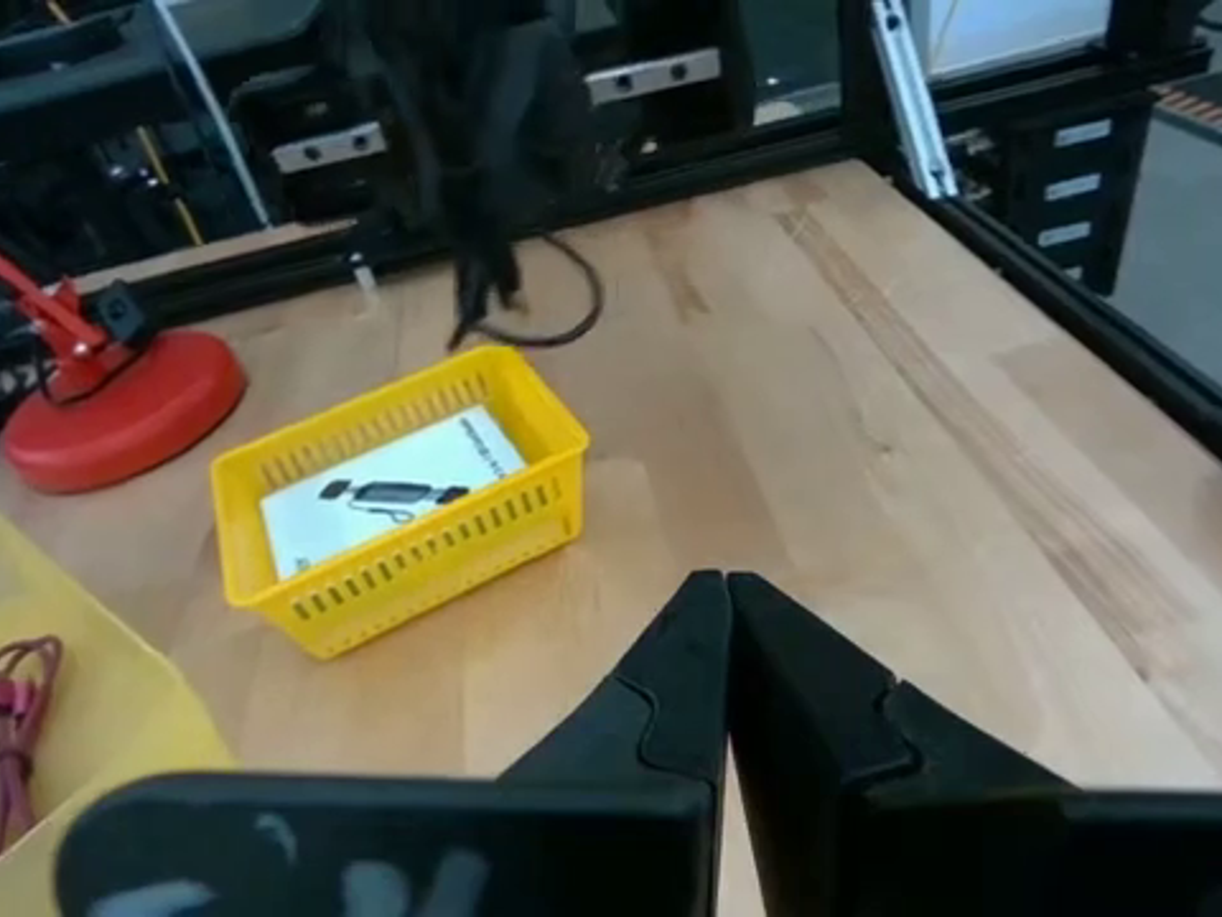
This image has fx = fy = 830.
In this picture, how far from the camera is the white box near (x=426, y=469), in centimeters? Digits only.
38.1

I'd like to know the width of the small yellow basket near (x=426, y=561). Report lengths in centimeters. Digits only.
15.4

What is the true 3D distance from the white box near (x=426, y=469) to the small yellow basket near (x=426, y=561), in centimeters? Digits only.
5.8

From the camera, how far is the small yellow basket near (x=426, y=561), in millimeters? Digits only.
338

